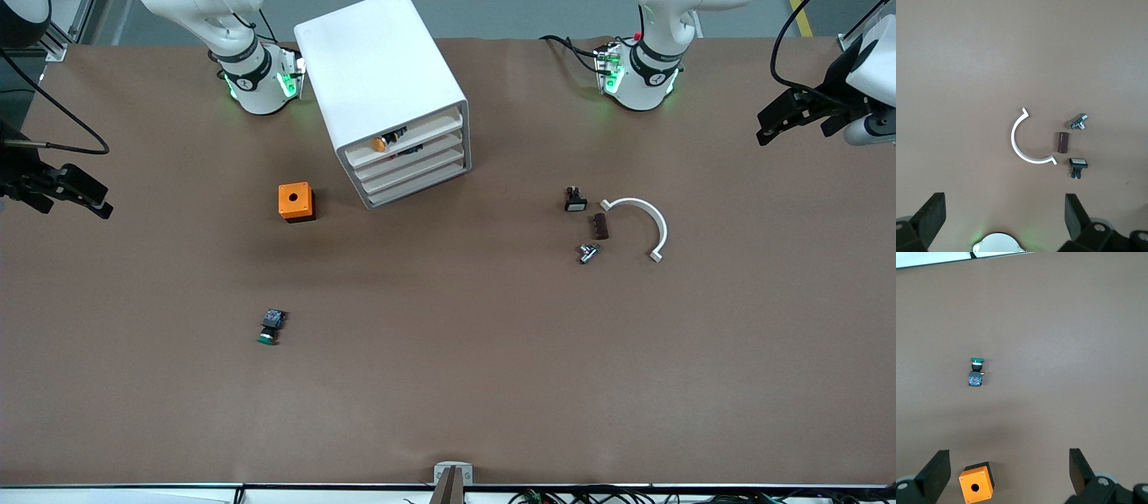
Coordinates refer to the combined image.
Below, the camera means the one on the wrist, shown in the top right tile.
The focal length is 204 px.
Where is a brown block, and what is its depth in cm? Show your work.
Position in the image: (1064, 142)
Edge pixels: (1061, 153), (1064, 132)
Size in the image = sqrt((1064 - 1061)^2 + (153 - 132)^2) = 21 px
Physical size: about 6.3 cm
Distance = focal length * physical size / size in the image = 204 * 6.3 / 21 = 61.2 cm
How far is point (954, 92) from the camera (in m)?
0.617
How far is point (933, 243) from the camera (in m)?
0.728
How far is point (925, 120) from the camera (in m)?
0.639
